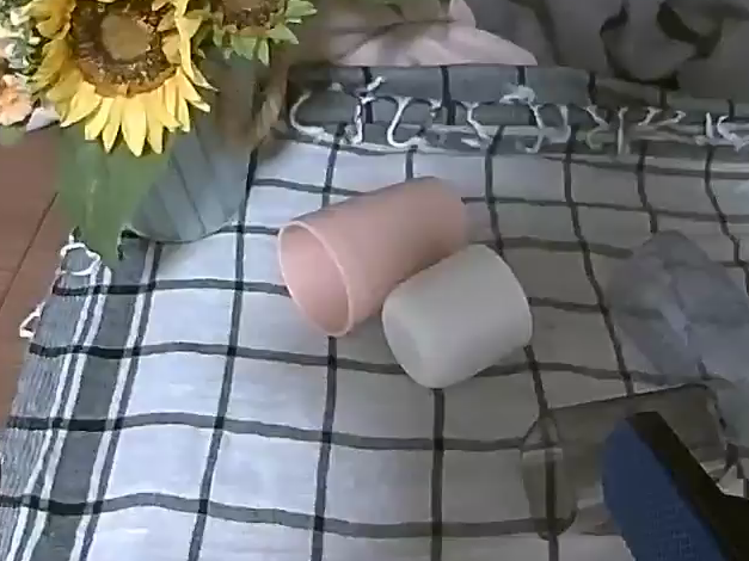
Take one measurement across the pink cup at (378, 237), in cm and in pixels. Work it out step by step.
Physical span ~ 12.0 cm
Opposite edges: (291, 295), (451, 189)
Apparent span = sqrt((451 - 291)**2 + (295 - 189)**2) = 192 px
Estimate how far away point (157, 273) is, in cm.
49.3
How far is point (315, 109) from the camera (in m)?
0.58
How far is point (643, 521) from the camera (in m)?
0.09
